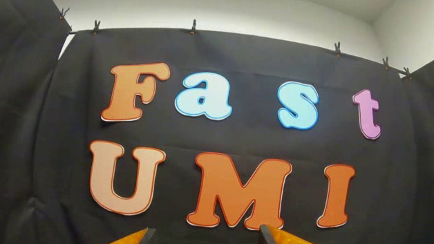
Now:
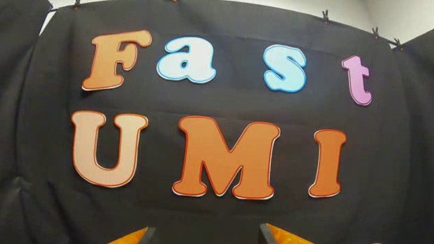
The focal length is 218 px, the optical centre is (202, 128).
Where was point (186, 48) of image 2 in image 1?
[203, 84]
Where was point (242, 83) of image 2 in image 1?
[257, 121]
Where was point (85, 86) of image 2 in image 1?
[104, 116]
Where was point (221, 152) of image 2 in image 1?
[235, 187]
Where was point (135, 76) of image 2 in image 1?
[154, 110]
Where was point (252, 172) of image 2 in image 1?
[264, 205]
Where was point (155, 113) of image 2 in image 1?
[172, 148]
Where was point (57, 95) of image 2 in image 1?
[75, 122]
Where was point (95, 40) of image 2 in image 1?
[114, 70]
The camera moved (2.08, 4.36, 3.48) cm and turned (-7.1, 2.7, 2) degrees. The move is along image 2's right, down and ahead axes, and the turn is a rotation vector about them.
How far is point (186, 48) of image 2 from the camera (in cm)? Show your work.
Match in image 1: (203, 84)
Lens distortion: too large to triangulate
Depth ~ 78.8 cm
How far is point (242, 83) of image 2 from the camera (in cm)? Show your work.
Match in image 1: (257, 121)
Lens distortion: too large to triangulate
Depth ~ 74.7 cm
